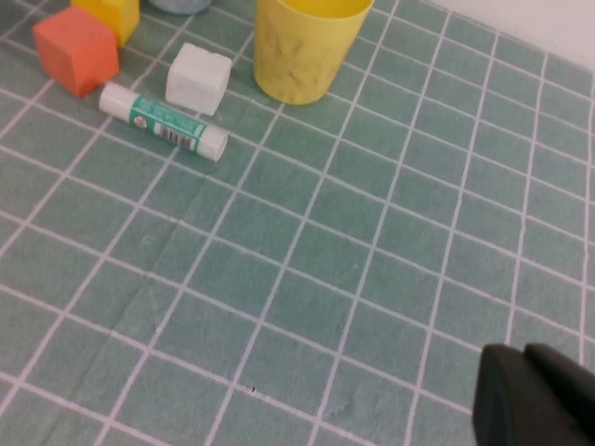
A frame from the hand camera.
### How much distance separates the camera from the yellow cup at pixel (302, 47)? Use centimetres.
37.1 centimetres.

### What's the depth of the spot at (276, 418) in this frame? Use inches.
11.8 inches.

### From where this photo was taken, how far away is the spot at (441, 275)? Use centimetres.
37.7 centimetres.

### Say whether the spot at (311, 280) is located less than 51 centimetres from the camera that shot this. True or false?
True.

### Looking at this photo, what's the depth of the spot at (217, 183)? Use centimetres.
37.4 centimetres.

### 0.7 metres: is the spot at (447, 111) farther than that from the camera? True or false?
False.

